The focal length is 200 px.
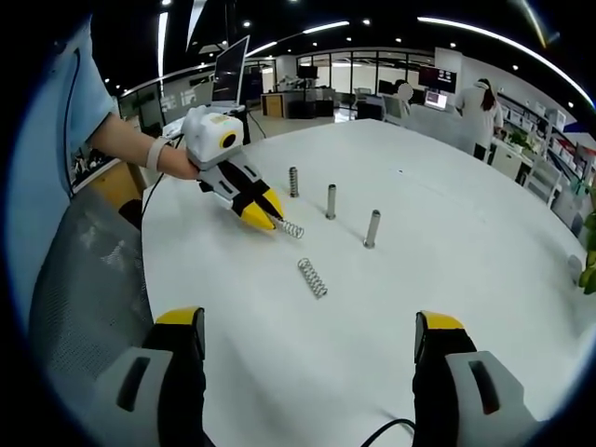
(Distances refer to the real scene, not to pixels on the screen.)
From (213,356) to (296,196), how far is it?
0.294 meters

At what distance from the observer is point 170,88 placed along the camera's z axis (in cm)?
379.4

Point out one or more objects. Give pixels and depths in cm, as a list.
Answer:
- loose spring (310, 277): 22.8 cm

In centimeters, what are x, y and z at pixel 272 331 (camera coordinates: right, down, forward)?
(-3.5, 10.7, 18.3)

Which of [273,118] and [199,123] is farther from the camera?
[273,118]

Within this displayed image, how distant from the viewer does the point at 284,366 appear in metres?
0.155

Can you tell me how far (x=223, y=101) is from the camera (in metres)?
0.550

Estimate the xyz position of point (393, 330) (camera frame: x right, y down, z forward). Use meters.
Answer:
(0.094, 0.109, 0.176)

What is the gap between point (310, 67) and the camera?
367.5 centimetres

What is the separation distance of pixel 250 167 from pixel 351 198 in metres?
0.189

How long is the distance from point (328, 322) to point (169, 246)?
27.9 cm

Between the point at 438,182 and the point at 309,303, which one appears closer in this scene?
the point at 309,303

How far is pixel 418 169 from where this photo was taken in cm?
46.8

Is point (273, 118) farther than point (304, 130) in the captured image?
Yes

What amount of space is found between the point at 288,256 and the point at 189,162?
0.199 m

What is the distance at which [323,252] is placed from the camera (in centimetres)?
26.4

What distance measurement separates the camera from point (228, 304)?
206mm

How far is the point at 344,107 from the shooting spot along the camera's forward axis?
4.642 metres
